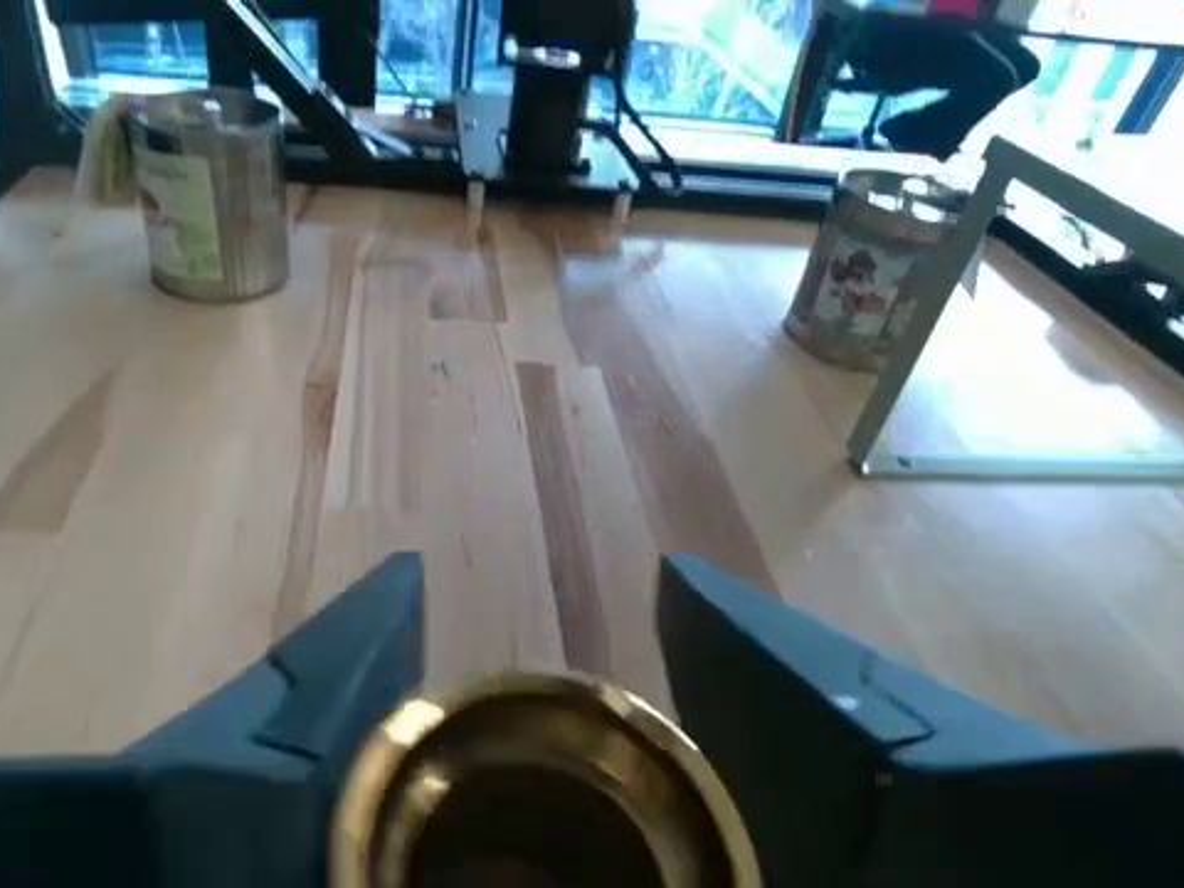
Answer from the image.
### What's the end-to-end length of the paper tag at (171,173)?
0.06 m.

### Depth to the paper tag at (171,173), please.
0.39 m.

